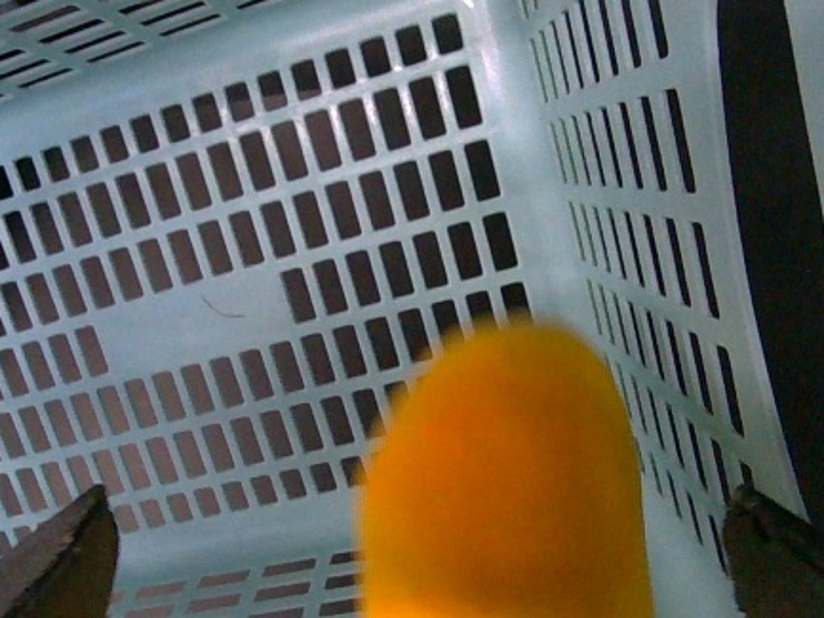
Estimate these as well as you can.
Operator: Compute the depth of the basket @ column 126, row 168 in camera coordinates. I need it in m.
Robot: 0.301 m
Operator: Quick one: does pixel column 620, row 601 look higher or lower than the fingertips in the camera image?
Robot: lower
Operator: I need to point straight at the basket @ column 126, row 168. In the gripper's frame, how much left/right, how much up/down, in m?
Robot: 0.094 m left and 0.024 m down
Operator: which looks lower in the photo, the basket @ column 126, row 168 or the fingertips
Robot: the fingertips
